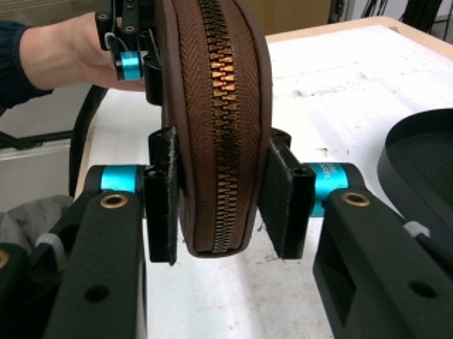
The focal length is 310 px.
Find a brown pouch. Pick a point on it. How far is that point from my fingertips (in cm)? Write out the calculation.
Where the fingertips would meet: pixel (216, 187), depth ≈ 11.2 cm
Brown pouch: pixel (211, 38), depth ≈ 8.9 cm
Forward = object depth - fingertip depth = 8.9 - 11.2 = -2.3 cm
Right of the fingertips ≈ -0.3 cm
Down from the fingertips ≈ -4.4 cm
Total distance = sqrt(forward^2 + right^2 + down^2) = sqrt((-2.3)^2 + (-0.3)^2 + (-4.4)^2) = 5.0 cm
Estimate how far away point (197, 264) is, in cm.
24.3
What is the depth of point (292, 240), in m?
0.09
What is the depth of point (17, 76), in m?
0.33
